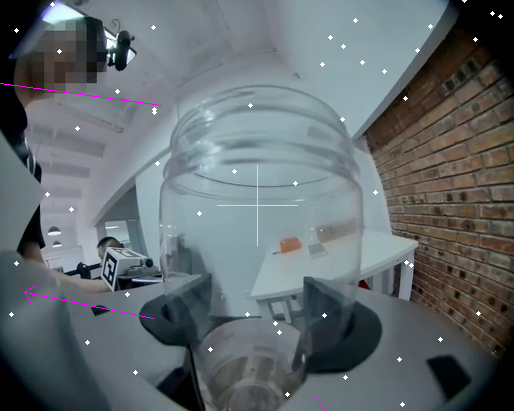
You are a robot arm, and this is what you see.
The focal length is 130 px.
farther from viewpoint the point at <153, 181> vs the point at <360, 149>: point at <153, 181>
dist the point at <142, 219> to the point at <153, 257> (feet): 1.8
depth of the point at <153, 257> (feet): 4.4
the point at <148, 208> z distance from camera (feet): 4.5
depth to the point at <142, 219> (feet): 4.6
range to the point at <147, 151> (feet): 4.4
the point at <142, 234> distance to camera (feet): 4.6
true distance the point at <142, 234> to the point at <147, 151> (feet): 3.7
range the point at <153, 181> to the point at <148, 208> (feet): 1.2
